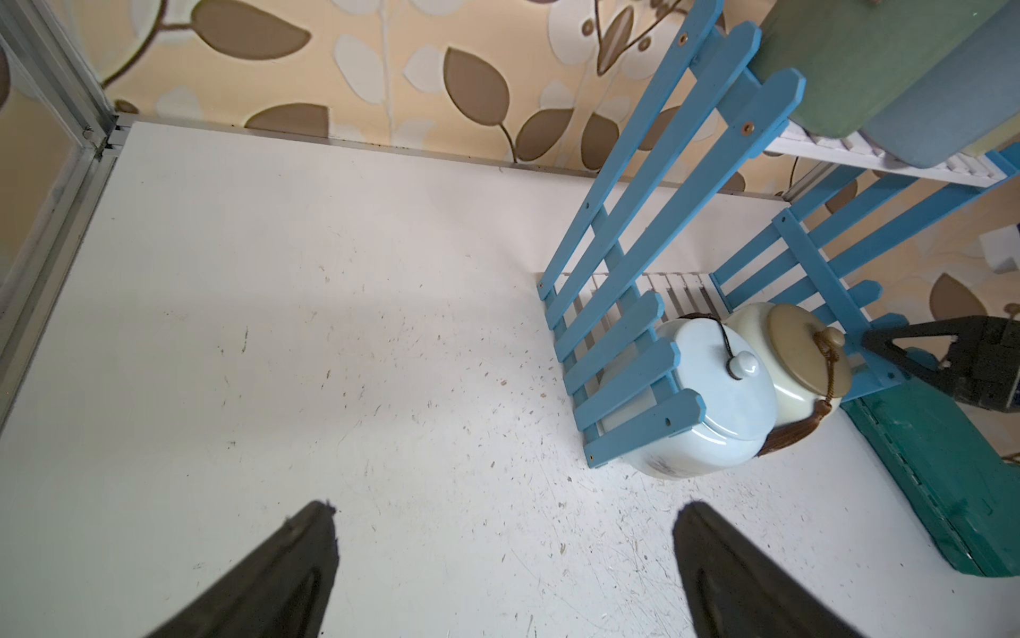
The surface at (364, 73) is 73 mm above the tabletop.
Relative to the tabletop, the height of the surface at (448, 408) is 0 mm.
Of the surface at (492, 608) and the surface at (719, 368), the surface at (492, 608) is lower.
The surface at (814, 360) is 126 mm above the tabletop.
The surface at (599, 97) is 99 mm above the tabletop.
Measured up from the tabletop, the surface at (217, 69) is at 49 mm.
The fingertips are 236 mm off the tabletop.
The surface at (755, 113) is 274 mm above the tabletop.
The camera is 338 mm above the tabletop.
